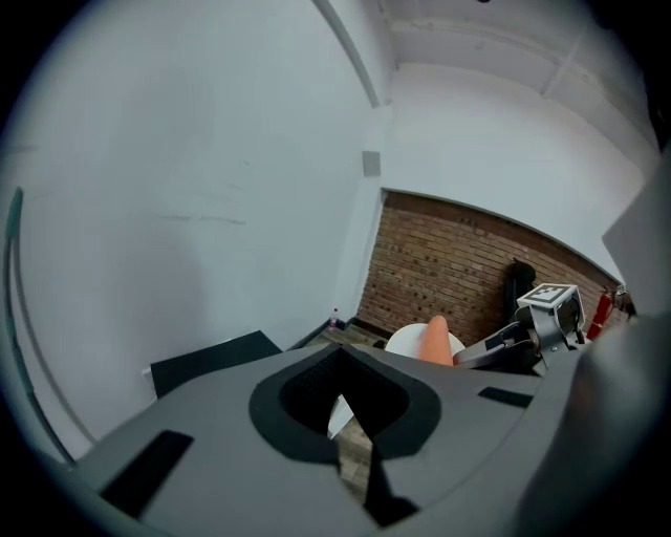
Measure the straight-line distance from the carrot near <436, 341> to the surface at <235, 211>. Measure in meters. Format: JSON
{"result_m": 0.615}
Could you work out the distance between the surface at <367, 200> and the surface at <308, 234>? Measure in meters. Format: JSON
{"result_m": 0.679}
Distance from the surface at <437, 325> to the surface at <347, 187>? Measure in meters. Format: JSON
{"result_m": 1.078}
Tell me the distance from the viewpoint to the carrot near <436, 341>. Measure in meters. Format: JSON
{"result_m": 0.172}
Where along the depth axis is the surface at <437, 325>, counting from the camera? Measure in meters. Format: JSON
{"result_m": 0.210}
